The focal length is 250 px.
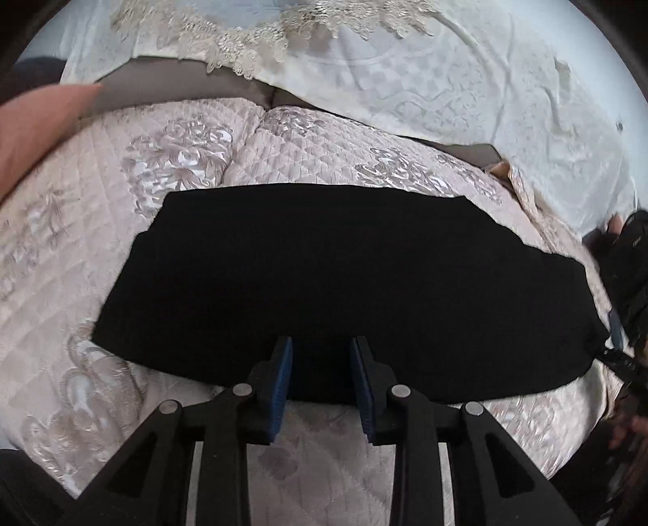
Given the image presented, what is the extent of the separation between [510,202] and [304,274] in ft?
1.629

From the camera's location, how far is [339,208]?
197 mm

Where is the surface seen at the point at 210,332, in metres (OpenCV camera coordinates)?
(-0.058, 0.030, 0.122)

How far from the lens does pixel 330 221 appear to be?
186 mm

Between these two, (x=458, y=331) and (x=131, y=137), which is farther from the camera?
(x=131, y=137)

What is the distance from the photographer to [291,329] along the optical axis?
131mm

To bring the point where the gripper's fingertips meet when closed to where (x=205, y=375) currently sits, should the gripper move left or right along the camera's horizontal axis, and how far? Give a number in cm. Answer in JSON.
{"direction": "left", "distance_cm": 5.7}

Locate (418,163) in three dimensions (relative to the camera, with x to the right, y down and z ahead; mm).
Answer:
(158, -182, 345)

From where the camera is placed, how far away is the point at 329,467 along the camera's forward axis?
0.092 metres

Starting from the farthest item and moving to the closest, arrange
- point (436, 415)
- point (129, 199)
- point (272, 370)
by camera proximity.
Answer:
point (129, 199) → point (272, 370) → point (436, 415)

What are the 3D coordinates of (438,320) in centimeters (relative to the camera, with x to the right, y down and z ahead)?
(7.7, 2.8, 14.8)

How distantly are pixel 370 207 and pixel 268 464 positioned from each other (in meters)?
0.199

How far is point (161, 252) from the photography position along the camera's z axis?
147 millimetres

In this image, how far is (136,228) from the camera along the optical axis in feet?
0.526

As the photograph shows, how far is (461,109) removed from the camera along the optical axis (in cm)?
36.9

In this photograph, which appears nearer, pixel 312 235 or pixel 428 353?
pixel 428 353

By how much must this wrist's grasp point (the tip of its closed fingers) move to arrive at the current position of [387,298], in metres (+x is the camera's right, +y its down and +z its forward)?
(0.043, -0.022, 0.022)

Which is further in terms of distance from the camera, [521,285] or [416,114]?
[416,114]

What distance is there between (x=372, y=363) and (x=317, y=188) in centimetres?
16.2

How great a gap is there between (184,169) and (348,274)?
0.215m

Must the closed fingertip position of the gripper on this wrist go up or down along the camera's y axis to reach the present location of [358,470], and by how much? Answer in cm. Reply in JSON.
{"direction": "down", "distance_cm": 5.8}

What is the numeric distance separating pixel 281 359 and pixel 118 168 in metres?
0.283

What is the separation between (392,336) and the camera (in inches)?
5.39

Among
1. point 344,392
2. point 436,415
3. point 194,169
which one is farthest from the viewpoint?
point 194,169

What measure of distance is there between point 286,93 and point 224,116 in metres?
0.159

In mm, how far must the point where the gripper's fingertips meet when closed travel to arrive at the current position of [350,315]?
25

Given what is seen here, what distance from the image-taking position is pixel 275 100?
432 mm
